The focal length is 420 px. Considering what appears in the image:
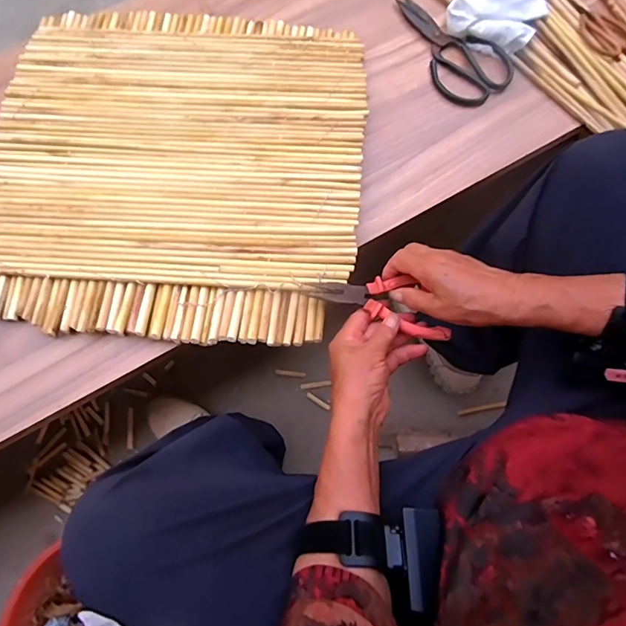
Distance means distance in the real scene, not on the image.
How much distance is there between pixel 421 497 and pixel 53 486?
23.25 inches

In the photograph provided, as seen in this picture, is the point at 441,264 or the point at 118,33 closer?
the point at 441,264

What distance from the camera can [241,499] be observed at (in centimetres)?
33.2

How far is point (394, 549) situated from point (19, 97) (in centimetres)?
64.5

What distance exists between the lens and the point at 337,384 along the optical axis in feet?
1.279

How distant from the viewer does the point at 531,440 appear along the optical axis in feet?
1.130

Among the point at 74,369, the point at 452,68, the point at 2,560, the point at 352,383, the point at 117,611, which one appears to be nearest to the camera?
the point at 117,611

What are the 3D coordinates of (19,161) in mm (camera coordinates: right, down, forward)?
(-353, -182, 478)

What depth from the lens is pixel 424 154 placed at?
0.546 m

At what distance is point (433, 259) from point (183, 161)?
317 millimetres

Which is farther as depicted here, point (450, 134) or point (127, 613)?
point (450, 134)

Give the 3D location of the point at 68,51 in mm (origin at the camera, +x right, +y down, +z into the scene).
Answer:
(-321, -342, 518)

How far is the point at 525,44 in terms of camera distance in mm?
558

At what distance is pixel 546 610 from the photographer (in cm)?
21.6

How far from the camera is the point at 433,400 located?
0.733 m

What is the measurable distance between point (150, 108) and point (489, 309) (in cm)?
46.1

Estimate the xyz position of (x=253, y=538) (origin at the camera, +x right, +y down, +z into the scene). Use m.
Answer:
(-0.045, 0.169, 0.323)

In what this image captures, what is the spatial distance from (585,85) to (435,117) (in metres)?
0.194

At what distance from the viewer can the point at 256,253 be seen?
1.539 ft

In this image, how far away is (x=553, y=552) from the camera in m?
0.246

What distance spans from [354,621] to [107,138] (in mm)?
542

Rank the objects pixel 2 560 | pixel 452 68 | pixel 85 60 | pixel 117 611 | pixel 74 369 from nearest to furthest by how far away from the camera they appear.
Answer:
pixel 117 611
pixel 74 369
pixel 85 60
pixel 452 68
pixel 2 560

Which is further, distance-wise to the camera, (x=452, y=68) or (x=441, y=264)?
(x=452, y=68)
